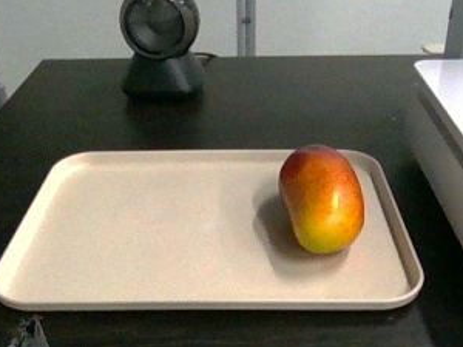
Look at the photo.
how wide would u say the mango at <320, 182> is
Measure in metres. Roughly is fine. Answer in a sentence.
The real width of the mango at <320, 182> is roughly 0.06 m.
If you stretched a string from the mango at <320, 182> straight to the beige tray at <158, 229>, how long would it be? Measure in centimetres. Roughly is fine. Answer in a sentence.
The distance from the mango at <320, 182> to the beige tray at <158, 229> is 14 cm.
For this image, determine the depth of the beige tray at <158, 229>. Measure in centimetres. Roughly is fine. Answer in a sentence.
The z-distance from the camera to the beige tray at <158, 229> is 50 cm.
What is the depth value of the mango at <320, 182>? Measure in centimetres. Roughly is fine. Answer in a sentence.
The mango at <320, 182> sits 45 cm from the camera.
